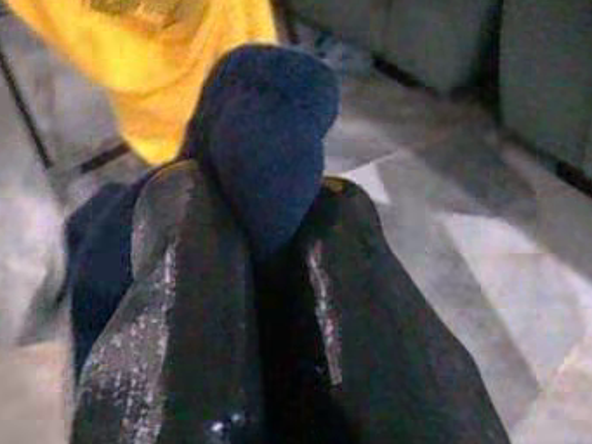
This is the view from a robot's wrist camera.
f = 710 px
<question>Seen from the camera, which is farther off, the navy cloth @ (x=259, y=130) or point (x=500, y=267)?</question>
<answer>Point (x=500, y=267)</answer>
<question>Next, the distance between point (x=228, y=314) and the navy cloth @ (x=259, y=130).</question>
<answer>Approximately 0.02 metres</answer>
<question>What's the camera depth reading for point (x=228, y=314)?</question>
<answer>Approximately 0.07 metres</answer>
